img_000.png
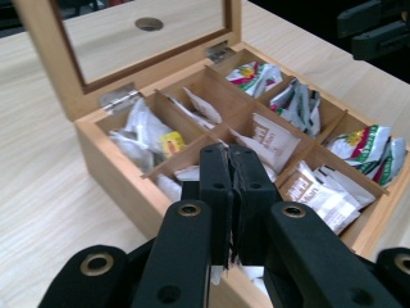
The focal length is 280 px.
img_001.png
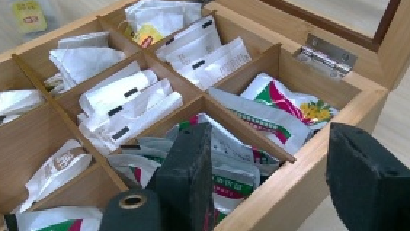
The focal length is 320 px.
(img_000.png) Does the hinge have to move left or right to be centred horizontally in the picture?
Right.
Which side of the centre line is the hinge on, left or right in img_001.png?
Right.
